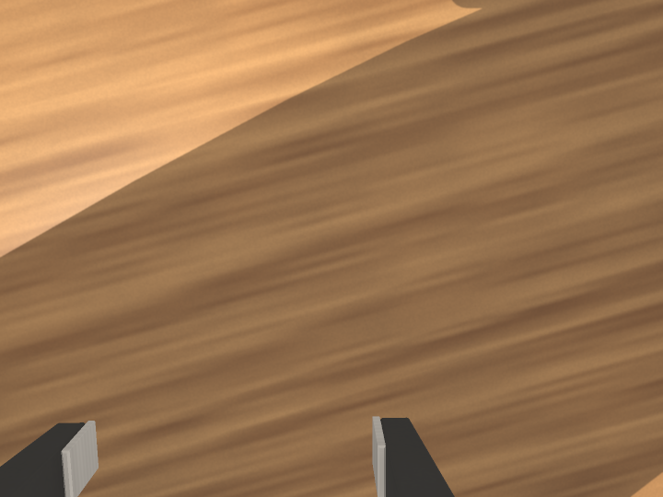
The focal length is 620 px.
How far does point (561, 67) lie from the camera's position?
6.73 inches

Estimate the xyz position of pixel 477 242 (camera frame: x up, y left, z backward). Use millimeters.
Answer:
(2, -41, -175)

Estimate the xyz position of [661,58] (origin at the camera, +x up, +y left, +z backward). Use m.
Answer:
(0.053, -0.092, -0.172)

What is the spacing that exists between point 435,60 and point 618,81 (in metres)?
0.05

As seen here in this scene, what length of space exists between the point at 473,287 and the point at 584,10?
0.270 ft

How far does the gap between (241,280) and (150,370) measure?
0.120 feet

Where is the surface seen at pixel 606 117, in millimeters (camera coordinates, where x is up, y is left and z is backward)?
(37, -77, -173)

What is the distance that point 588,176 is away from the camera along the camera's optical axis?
174 mm

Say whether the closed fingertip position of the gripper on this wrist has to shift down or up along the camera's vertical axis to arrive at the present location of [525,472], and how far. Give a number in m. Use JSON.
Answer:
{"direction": "down", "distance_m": 0.021}

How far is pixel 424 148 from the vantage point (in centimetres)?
17.2

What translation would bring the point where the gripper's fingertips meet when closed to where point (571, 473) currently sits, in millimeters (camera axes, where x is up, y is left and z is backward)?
(-21, -93, -37)

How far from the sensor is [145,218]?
0.17 metres

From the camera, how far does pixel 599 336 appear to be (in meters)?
0.18

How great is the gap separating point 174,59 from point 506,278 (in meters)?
0.11

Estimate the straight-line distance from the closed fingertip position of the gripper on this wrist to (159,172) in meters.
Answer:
0.07

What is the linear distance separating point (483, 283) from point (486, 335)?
0.050ft

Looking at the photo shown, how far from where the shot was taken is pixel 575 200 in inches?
6.87

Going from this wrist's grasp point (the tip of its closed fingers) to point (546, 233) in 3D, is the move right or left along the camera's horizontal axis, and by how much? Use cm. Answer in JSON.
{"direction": "right", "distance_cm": 8.4}

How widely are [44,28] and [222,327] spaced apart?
9.4cm

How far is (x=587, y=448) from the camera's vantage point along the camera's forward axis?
18.1 cm

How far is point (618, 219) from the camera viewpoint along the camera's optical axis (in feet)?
0.58

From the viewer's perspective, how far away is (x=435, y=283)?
17.5cm
